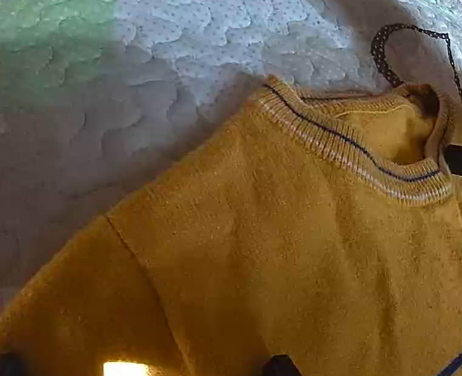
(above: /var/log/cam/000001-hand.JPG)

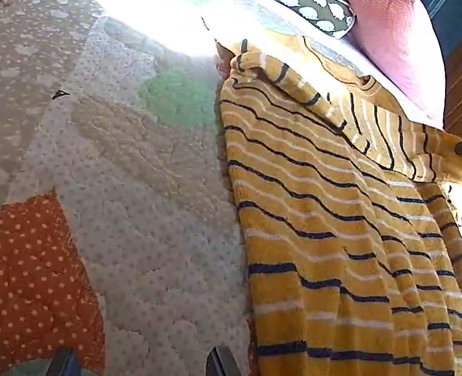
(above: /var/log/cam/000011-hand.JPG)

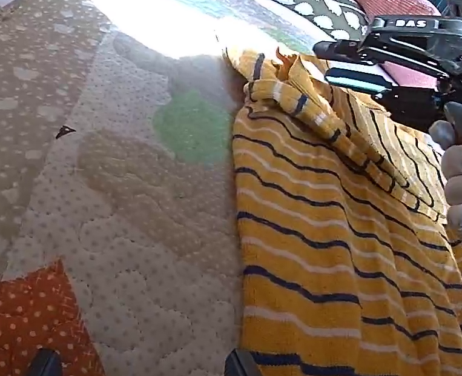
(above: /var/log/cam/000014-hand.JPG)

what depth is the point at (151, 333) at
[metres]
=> Approx. 0.137 m.
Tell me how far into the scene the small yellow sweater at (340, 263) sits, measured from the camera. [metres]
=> Approx. 0.215 m.
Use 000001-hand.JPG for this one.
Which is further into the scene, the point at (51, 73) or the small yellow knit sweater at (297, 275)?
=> The point at (51, 73).
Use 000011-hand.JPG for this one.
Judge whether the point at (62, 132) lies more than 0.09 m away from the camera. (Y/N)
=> Y.
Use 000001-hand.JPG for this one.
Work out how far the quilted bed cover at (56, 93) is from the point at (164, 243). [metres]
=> Approx. 0.087 m.
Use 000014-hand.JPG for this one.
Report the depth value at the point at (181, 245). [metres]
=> Approx. 0.172 m.
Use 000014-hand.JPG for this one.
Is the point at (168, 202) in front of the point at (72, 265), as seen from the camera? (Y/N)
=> N.
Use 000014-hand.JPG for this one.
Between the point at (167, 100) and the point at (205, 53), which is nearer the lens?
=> The point at (167, 100).
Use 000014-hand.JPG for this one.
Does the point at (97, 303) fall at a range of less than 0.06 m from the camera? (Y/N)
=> N.
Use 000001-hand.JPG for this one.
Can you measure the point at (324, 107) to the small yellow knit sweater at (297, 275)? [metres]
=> Approx. 0.084 m.
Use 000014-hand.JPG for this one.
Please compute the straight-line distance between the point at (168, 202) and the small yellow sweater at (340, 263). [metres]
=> Approx. 0.108 m.
